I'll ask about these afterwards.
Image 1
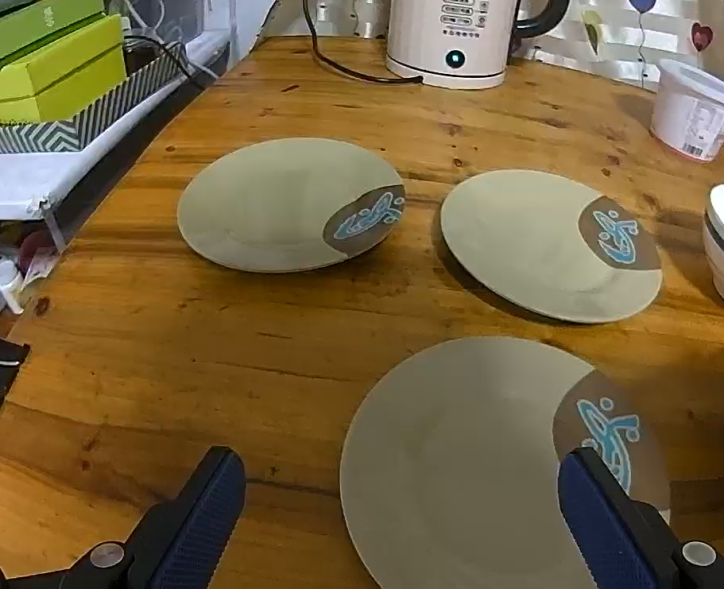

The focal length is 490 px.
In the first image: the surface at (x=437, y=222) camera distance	12.8 inches
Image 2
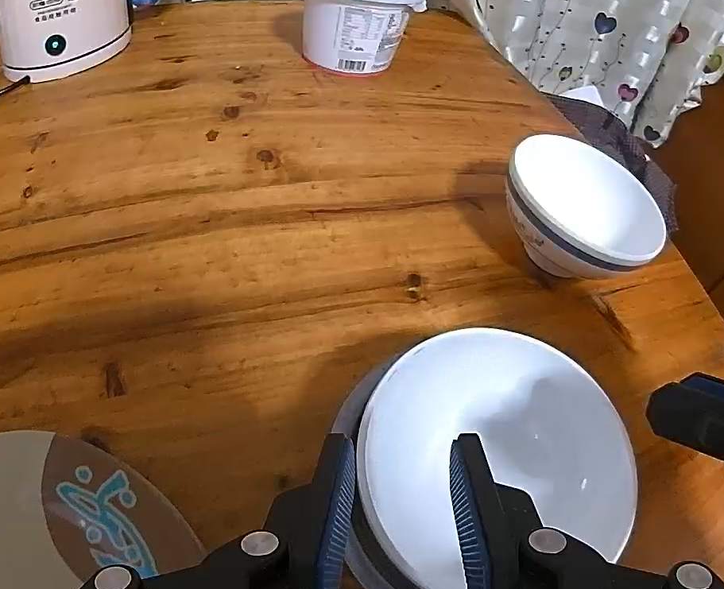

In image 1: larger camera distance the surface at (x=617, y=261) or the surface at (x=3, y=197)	the surface at (x=3, y=197)
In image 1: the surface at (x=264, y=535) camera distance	7.2 inches
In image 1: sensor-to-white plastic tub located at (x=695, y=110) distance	15.8 inches
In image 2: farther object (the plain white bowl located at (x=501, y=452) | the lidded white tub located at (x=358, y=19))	the lidded white tub
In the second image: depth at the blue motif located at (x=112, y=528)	5.8 inches
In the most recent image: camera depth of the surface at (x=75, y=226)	10.4 inches
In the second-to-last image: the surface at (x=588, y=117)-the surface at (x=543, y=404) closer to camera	the surface at (x=543, y=404)
